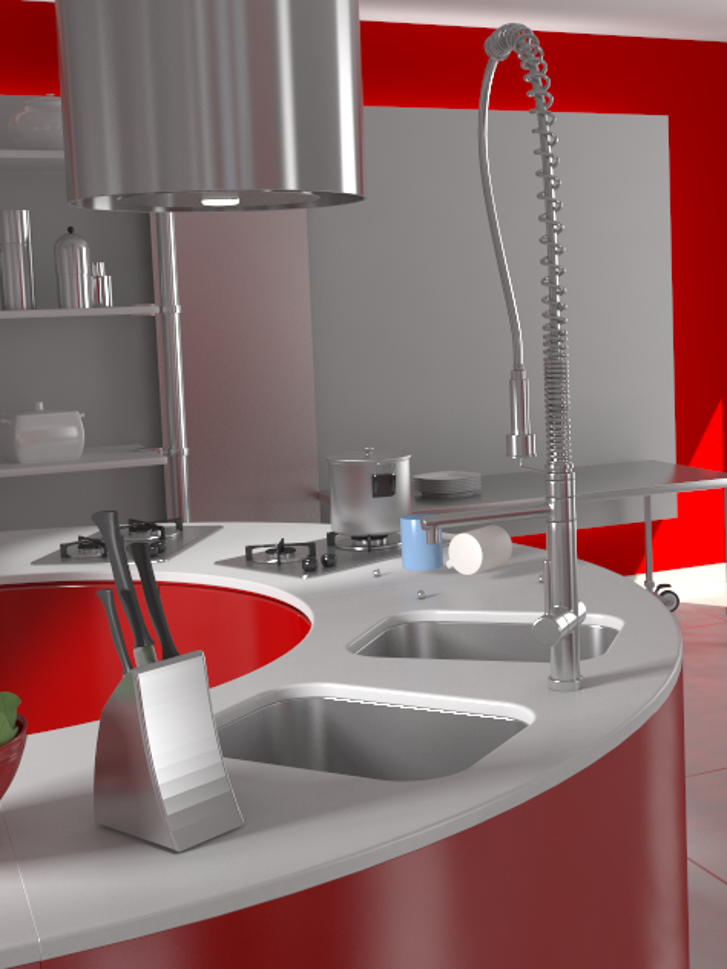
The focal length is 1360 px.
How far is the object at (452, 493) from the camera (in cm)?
519.8
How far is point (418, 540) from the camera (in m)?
2.630
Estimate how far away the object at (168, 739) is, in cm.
141.5
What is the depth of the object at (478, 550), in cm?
261.1
